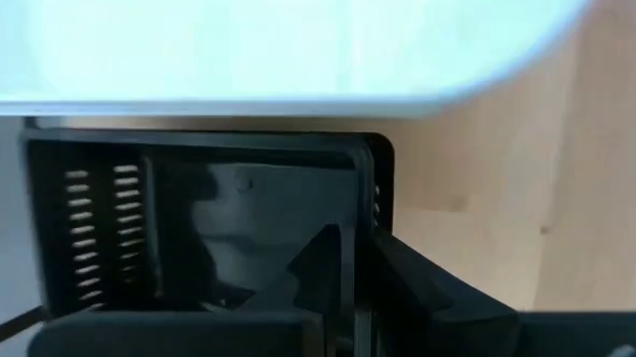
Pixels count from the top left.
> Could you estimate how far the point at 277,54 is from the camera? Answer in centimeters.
Roughly 17.8 centimeters
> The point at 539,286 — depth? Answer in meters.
Roughly 0.206 meters
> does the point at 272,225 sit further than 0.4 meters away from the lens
No
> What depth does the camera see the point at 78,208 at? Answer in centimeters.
Roughly 19.5 centimeters
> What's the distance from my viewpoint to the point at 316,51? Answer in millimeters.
Roughly 175 millimeters
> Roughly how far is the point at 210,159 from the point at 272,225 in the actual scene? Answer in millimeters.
Roughly 56 millimeters
